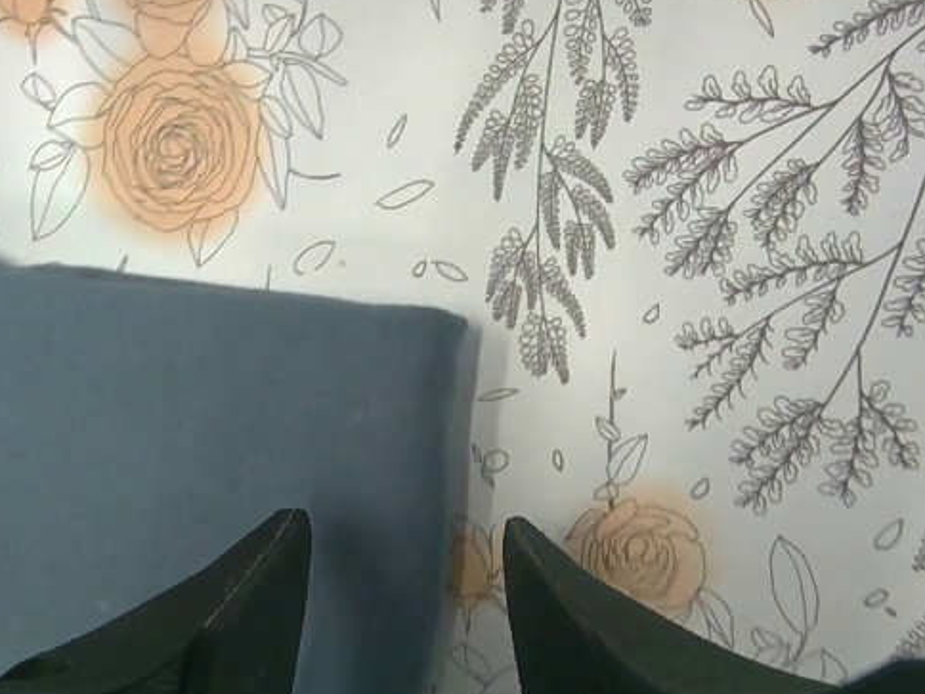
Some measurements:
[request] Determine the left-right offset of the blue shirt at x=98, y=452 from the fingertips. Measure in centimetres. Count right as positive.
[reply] -7.2
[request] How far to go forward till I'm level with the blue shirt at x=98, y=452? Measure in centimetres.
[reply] 2.8
